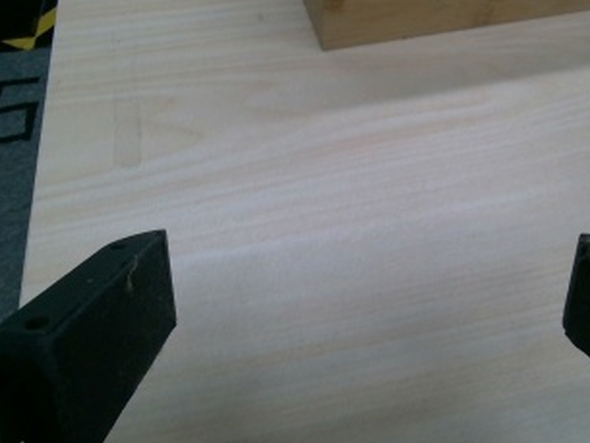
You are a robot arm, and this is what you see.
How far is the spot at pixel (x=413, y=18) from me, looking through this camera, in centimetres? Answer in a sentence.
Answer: From the viewpoint of this photo, the spot at pixel (x=413, y=18) is 17.5cm away.
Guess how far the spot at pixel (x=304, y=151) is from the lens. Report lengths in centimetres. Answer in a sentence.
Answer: The distance from the camera to the spot at pixel (x=304, y=151) is 15.4cm.
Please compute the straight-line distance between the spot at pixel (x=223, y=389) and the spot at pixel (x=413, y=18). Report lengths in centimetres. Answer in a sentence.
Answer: The distance from the spot at pixel (x=223, y=389) to the spot at pixel (x=413, y=18) is 16.1cm.
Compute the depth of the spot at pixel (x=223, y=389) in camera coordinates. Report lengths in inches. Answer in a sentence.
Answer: The spot at pixel (x=223, y=389) is at a depth of 4.5in.
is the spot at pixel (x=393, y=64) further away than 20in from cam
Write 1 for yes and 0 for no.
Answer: 0
